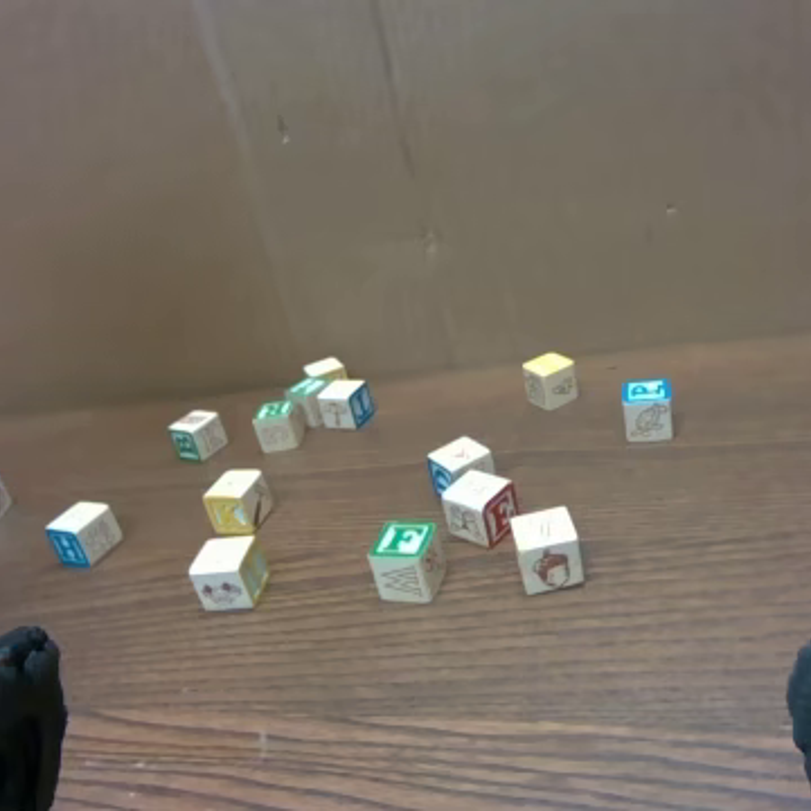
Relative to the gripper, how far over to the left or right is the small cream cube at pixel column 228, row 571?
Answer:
11.9 centimeters to the left
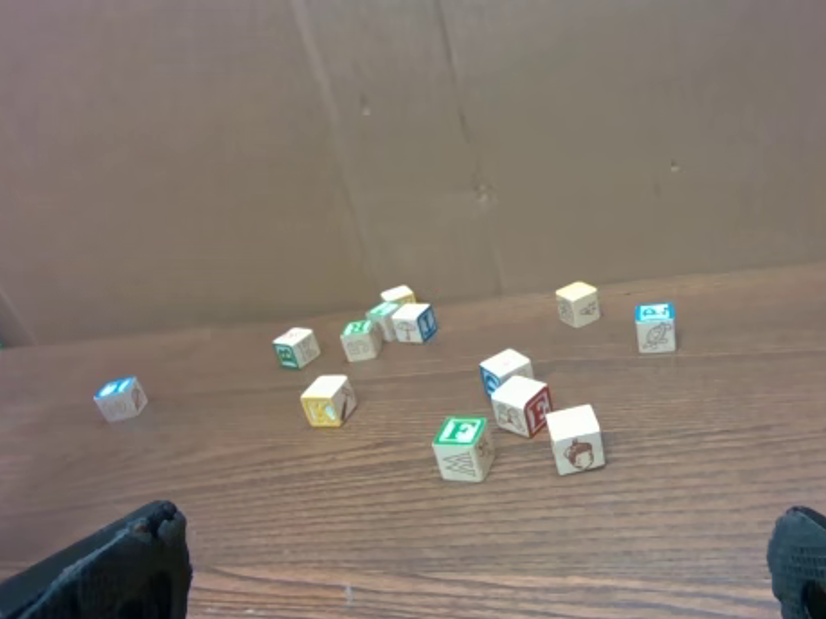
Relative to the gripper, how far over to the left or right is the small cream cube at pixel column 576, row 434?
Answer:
5.0 centimeters to the right
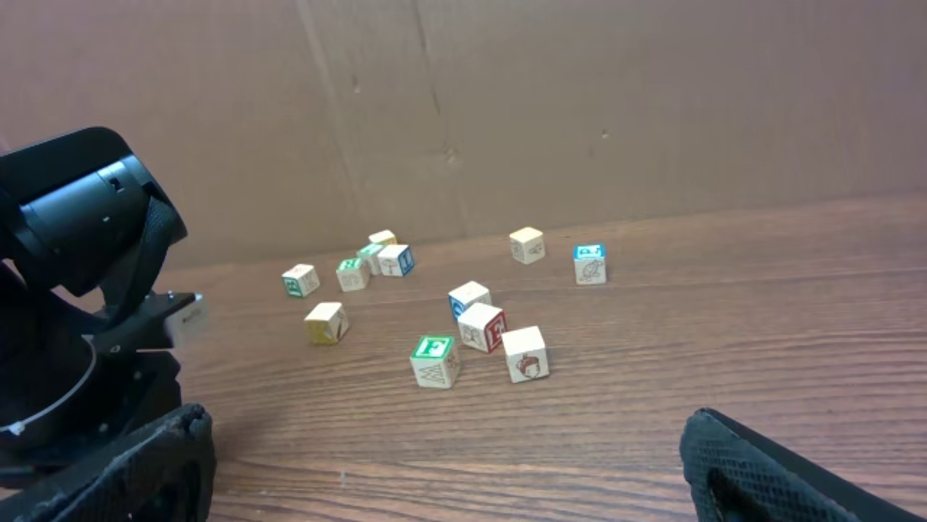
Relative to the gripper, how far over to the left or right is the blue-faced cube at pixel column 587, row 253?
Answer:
12.8 centimeters to the right
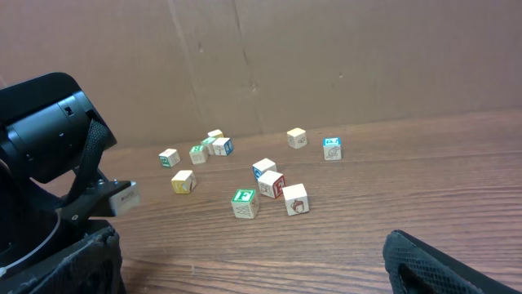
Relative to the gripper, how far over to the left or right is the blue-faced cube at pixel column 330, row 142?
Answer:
12.8 centimeters to the right
